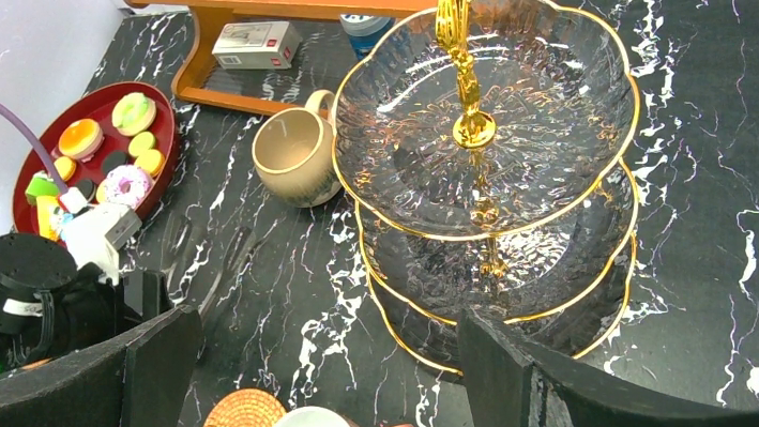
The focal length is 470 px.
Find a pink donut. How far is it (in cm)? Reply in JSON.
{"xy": [126, 181], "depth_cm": 63.1}
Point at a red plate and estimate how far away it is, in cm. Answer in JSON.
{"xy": [94, 106], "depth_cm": 76.5}
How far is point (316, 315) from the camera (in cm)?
50.4
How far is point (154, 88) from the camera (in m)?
0.70
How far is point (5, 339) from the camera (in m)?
0.33
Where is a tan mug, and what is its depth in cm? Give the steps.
Pixel: (293, 139)
Endpoints: (291, 108), (299, 206)
Span in pixels = sqrt((299 - 291)^2 + (206 - 108)^2) = 98 px
Real span ≈ 10.8 cm
Depth = focal length * real span / span in pixels = 470 * 10.8 / 98 = 51.8 cm
